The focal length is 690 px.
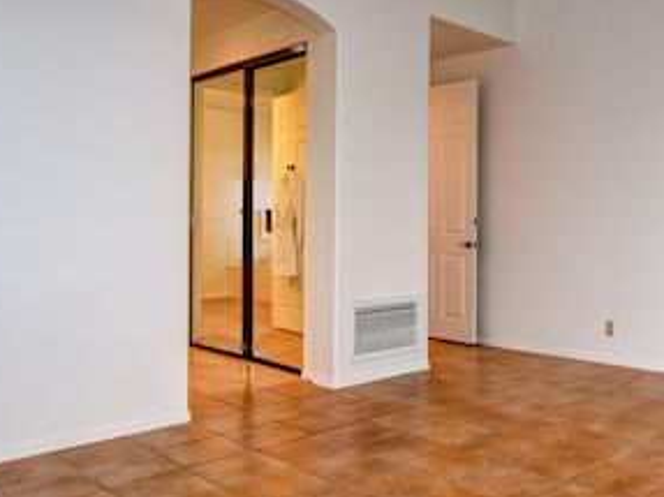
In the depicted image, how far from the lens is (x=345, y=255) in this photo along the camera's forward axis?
4941 mm

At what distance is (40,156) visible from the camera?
3.81 metres

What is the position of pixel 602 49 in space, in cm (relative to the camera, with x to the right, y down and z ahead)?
(222, -164, 529)

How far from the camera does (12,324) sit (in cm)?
380

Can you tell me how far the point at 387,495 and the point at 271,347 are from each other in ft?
11.1

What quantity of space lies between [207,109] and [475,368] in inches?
217

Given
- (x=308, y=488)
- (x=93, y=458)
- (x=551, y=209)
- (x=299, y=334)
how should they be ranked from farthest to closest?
(x=299, y=334) → (x=551, y=209) → (x=93, y=458) → (x=308, y=488)

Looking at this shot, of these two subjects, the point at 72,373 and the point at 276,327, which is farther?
the point at 276,327

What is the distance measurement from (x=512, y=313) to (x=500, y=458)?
290cm

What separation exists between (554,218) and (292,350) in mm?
2512

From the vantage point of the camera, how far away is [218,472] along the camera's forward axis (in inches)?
138

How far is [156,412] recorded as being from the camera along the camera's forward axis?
423 cm

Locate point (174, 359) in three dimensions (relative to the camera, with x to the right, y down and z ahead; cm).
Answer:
(-84, 61, 427)

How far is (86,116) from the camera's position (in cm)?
392

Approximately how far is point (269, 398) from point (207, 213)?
17.5 ft

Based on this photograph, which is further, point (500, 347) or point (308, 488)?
point (500, 347)

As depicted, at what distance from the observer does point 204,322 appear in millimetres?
8060

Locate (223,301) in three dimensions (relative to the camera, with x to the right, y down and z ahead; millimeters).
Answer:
(-1321, 661, 9657)

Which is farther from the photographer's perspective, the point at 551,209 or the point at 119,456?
the point at 551,209

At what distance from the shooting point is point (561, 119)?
18.5 feet

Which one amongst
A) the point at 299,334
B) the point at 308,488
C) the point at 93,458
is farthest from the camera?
the point at 299,334

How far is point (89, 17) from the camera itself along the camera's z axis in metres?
3.90

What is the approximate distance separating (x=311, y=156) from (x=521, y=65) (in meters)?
2.26
